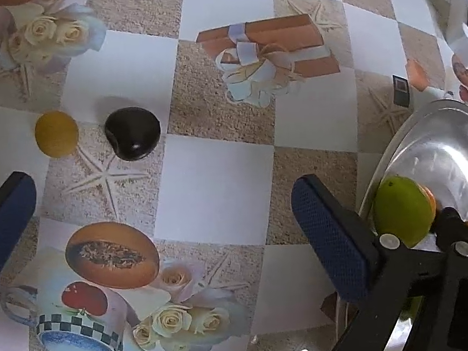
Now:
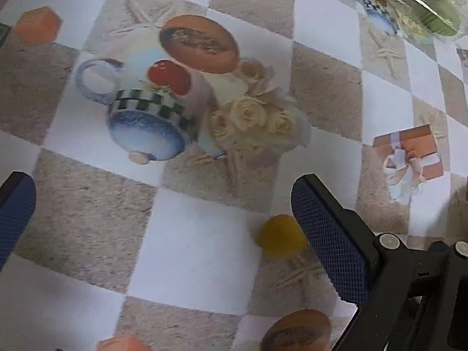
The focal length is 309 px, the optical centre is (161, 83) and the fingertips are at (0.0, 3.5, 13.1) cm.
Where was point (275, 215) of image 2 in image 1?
[47, 112]
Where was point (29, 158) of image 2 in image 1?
out of view
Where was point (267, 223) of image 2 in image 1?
[39, 119]
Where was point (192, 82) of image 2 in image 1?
out of view
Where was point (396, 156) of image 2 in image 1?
[239, 50]
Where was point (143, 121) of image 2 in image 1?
out of view
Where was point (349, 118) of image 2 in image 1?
[160, 16]
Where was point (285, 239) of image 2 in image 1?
[55, 134]
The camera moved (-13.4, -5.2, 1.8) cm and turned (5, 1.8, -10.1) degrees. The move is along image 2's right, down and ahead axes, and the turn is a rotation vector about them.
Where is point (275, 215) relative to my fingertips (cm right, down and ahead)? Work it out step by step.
In image 1: (47, 112)
Lens distortion: too large to triangulate
Depth by eye ≈ 14.6 cm
Right of the camera ≈ 6.1 cm
Down from the camera ≈ 7.0 cm
From the fingertips = (right, down, depth) − fingertips = (6.1, 7.0, 14.6) − (0.0, 3.5, 13.1) = (6.1, 3.5, 1.5) cm
Would the fingertips close on that exact spot? no
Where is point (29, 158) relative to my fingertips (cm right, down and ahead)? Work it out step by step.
In image 1: out of view, so can't triangulate
Depth by eye ≈ 15.3 cm
Right of the camera ≈ -7.1 cm
Down from the camera ≈ 4.1 cm
From the fingertips = (right, down, depth) − fingertips = (-7.1, 4.1, 15.3) − (0.0, 3.5, 13.1) = (-7.1, 0.6, 2.2) cm
Would the fingertips close on that exact spot? no
